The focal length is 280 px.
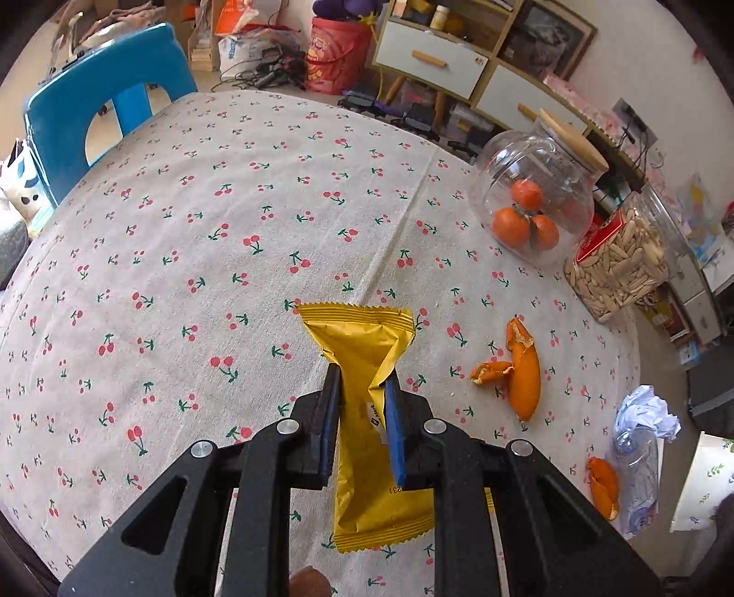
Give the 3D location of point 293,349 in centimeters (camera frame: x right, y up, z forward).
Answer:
(-4.0, -2.7, 16.1)

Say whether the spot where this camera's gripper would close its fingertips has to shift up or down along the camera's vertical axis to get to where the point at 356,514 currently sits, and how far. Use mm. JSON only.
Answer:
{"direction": "down", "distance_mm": 49}

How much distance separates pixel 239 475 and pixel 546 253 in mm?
299

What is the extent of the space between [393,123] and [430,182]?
75.1cm

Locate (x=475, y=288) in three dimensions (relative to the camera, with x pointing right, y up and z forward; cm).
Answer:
(9.2, 1.3, 21.5)

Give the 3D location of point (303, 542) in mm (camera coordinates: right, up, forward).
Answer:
(-32, -131, 112)

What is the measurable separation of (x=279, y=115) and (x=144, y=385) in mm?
300

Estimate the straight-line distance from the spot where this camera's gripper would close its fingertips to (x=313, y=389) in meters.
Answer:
0.038

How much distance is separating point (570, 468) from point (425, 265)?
22.0cm

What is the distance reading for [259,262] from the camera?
0.591ft

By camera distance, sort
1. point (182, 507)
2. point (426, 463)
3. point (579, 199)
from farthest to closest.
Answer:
point (579, 199)
point (426, 463)
point (182, 507)

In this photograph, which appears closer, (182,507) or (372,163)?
(182,507)

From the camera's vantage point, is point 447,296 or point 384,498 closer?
point 384,498

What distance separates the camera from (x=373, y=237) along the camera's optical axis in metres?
0.208

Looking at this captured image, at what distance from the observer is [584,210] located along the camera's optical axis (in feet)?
0.646

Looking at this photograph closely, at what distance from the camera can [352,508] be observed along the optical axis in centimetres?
9.1

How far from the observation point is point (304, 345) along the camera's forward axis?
16.3 centimetres

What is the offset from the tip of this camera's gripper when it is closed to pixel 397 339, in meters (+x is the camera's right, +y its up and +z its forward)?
(0.014, 0.021, -0.020)

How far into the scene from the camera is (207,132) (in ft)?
0.770

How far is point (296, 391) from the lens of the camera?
150mm

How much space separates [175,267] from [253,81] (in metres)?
1.266

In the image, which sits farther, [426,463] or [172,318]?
[172,318]

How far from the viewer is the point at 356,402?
4.11 inches

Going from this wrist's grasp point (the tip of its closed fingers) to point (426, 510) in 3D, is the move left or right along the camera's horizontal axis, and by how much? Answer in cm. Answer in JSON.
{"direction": "right", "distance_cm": 2.7}

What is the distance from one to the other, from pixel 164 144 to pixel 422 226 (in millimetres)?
291

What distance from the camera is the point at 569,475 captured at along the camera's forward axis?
158 millimetres

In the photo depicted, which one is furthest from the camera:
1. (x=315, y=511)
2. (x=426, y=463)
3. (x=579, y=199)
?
(x=579, y=199)
